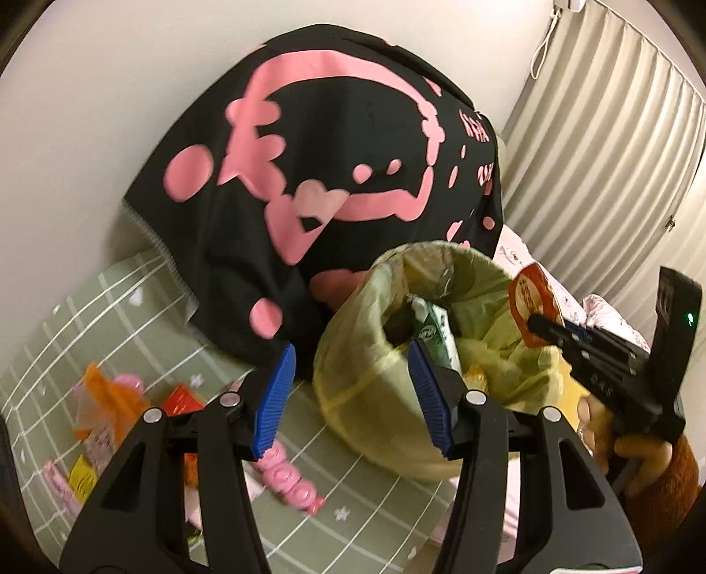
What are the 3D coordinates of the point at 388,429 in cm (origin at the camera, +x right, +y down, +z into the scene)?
(3.3, 11.9, 19.7)

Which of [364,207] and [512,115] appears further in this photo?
[512,115]

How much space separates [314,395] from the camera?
0.890 ft

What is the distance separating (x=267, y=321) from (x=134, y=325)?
13.3cm

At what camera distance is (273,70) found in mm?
177

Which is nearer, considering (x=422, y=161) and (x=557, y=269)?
(x=422, y=161)

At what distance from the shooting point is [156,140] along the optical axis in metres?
0.172

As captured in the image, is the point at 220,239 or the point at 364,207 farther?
the point at 364,207

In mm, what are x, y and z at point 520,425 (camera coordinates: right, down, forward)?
(54, 45, 64)

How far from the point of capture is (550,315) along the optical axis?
0.606 ft

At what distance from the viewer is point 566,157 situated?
1205 mm

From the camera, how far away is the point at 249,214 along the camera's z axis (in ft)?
0.761

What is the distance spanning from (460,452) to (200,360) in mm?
239

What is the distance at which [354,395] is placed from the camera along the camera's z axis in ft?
0.755

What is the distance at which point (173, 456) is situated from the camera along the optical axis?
0.188 feet

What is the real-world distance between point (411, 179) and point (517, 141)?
1.749m

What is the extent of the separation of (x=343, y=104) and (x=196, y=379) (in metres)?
0.303
